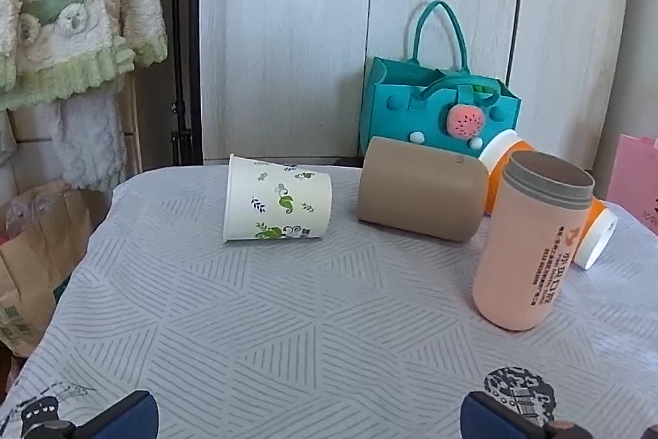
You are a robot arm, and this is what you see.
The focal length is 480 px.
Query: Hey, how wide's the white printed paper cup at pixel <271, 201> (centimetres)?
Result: 8.0 cm
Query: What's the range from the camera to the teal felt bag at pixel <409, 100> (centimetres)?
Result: 78.9 cm
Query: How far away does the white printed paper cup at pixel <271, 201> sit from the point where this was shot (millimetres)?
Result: 351 mm
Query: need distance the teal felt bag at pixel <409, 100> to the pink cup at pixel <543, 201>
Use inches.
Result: 24.1 in
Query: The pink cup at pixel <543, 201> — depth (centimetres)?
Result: 24.8 cm
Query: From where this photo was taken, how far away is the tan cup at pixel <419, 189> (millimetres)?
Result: 373 mm
